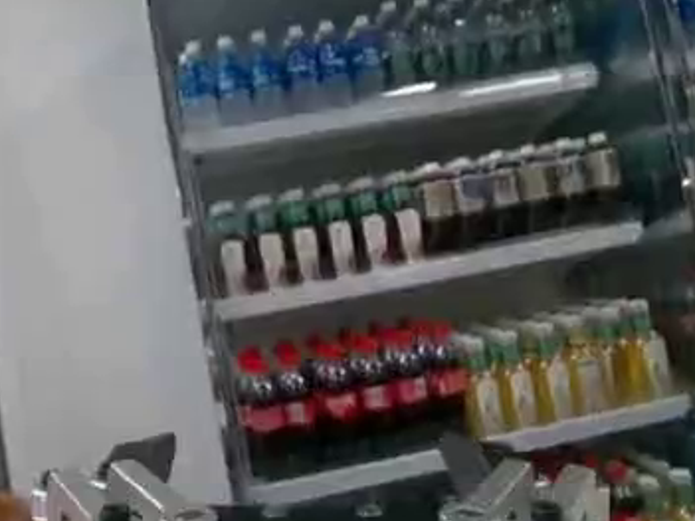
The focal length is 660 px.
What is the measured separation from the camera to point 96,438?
1.691 metres

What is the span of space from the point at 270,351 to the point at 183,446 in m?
0.512

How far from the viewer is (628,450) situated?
154.3 centimetres

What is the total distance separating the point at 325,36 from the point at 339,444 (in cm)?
85.0

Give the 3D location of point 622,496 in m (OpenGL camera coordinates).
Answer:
(0.532, -0.462, -1.326)

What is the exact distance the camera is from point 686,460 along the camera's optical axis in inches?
56.75

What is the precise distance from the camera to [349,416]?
1263 mm

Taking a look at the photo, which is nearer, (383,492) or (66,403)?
(383,492)

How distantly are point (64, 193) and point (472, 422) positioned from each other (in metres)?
1.223

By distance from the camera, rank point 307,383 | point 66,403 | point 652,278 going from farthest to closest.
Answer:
point 66,403
point 652,278
point 307,383

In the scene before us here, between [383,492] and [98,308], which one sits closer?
[383,492]

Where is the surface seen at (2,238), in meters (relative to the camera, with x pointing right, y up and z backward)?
(-0.951, 0.061, -1.705)

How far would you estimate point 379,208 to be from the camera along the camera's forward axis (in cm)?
136.2

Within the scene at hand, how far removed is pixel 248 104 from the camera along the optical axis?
4.557 feet

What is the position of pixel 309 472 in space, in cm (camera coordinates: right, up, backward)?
(-7.4, -40.3, -122.6)

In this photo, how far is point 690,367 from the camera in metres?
1.380

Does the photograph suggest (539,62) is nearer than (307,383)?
No

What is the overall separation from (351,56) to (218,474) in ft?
3.665

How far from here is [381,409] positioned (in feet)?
4.189

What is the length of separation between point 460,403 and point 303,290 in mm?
389

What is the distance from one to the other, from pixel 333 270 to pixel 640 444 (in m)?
0.820

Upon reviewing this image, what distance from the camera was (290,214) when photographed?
1.318 metres

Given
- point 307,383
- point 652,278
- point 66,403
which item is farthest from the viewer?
point 66,403
